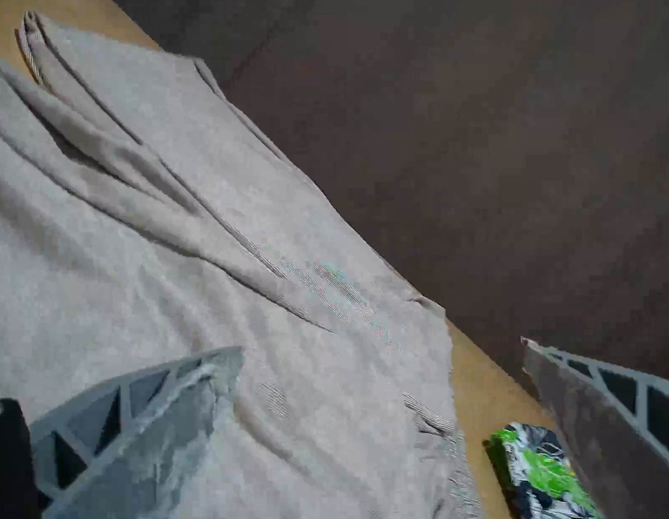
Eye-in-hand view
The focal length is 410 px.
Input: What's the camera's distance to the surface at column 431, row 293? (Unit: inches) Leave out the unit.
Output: 44.1
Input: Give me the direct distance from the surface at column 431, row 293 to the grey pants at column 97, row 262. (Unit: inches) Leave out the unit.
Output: 39.5
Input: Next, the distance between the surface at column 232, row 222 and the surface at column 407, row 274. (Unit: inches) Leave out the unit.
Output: 33.3
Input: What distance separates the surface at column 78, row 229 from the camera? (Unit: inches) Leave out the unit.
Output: 7.7
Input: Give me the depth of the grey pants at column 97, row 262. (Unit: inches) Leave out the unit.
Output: 7.6
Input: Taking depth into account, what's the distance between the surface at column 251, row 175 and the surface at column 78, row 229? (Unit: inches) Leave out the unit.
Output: 8.7
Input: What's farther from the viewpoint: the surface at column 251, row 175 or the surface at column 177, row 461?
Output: surface at column 251, row 175
